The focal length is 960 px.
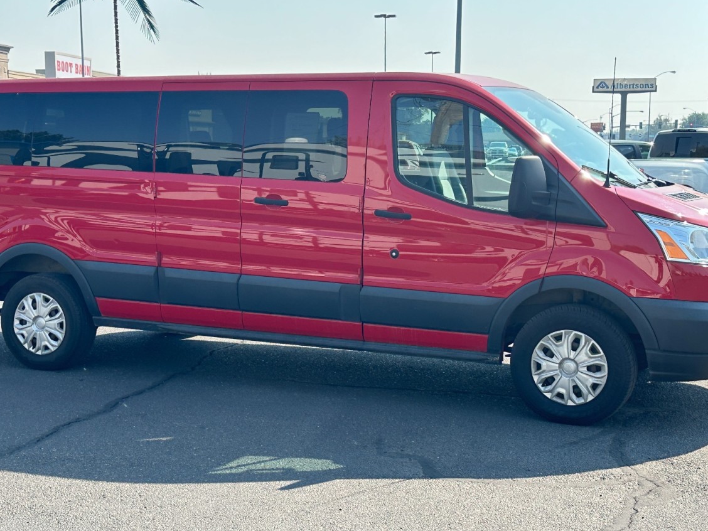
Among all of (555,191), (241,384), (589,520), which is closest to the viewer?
(589,520)

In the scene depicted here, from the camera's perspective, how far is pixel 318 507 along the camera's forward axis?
452 centimetres

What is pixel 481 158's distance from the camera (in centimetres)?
591

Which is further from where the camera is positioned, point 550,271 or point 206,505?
point 550,271

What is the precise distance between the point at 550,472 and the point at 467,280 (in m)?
1.38

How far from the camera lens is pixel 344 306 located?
20.4ft

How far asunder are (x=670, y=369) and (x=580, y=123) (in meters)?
2.02

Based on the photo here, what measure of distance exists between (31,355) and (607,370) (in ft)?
13.8

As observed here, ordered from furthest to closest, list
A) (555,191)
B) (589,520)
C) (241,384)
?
(241,384)
(555,191)
(589,520)

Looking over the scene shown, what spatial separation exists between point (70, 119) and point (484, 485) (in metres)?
4.13

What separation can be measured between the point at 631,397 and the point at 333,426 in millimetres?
2124

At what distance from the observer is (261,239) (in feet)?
21.0

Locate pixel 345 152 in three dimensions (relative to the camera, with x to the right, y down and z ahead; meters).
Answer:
(-0.05, -0.73, 6.19)

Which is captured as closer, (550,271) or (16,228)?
(550,271)

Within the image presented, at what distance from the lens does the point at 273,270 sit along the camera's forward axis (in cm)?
640

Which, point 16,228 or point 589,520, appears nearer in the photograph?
point 589,520

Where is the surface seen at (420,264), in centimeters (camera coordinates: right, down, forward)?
(42, -1, 603)

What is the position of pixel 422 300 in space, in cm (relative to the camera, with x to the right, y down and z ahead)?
(43, 22, 603)

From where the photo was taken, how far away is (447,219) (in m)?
5.94

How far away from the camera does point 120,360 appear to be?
7599mm

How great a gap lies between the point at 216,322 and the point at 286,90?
1673 mm

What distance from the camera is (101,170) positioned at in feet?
22.6

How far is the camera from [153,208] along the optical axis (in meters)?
6.71
